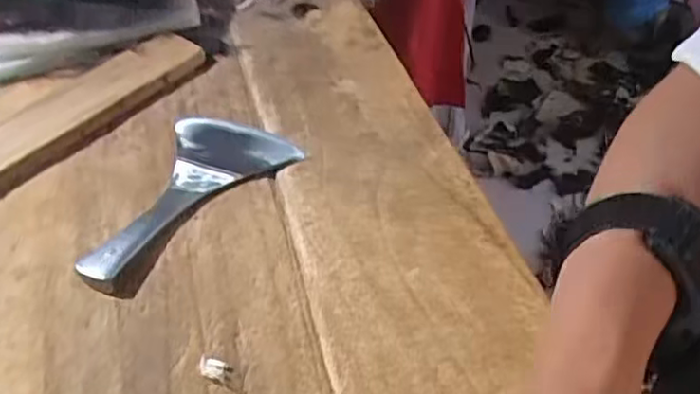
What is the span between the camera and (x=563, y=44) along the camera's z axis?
1814 millimetres

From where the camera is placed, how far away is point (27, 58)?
512mm

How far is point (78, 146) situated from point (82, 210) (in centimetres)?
6.1

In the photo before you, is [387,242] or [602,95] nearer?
[387,242]

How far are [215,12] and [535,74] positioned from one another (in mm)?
1387

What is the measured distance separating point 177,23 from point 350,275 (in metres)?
0.267

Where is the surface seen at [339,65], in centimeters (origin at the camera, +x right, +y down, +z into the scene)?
(-0.6, -9.4, 48.6)

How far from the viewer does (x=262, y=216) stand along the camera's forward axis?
1.327 feet

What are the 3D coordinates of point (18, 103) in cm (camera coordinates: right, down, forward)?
(-22.1, -6.4, 50.1)

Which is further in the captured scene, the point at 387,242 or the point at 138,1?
the point at 138,1

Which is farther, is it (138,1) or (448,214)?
(138,1)

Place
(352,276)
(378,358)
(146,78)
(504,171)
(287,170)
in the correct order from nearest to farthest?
(378,358), (352,276), (287,170), (146,78), (504,171)

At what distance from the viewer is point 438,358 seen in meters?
0.320

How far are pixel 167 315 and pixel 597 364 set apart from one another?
23.6 cm

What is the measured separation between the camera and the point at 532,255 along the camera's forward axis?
1.464 metres

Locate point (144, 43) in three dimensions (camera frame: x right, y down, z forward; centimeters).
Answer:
(-14.5, -11.2, 51.7)

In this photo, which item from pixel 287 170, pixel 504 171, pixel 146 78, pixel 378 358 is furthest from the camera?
pixel 504 171

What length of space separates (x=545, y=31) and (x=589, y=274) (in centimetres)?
177.6

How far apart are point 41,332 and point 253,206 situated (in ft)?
0.403

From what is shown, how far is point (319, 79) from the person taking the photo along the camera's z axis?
0.481m

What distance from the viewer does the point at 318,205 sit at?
40.2cm

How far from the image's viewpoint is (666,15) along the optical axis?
162.9 cm

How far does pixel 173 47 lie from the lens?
0.515 metres
